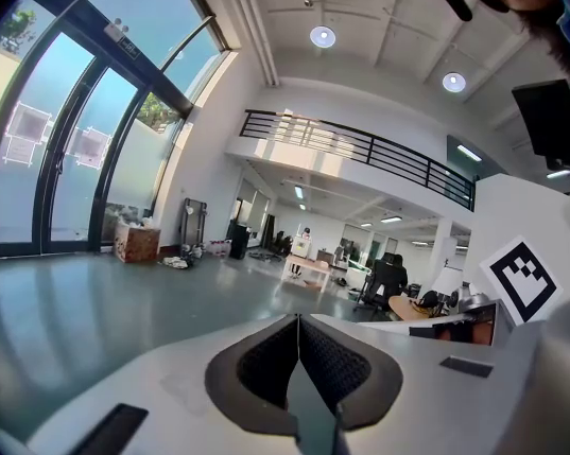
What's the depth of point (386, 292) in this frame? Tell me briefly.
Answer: The distance between the lens and point (386, 292) is 2.09 m.
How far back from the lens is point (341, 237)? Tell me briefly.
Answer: Measured from the camera, point (341, 237) is 5.98 m away.
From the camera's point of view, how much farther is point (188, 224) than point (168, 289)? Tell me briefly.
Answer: With point (168, 289) set to zero depth, point (188, 224) sits at 1.41 m.
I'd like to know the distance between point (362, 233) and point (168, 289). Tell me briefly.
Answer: Measured point to point, point (362, 233) and point (168, 289) are 6.11 m apart.
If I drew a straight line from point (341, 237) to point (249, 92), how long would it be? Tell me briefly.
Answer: The straight-line distance between point (341, 237) and point (249, 92) is 5.59 m.
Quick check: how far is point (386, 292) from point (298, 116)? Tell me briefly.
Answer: The actual distance between point (386, 292) and point (298, 116) is close to 4.19 m.
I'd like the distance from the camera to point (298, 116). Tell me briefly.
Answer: In camera coordinates, point (298, 116) has a depth of 3.52 m.
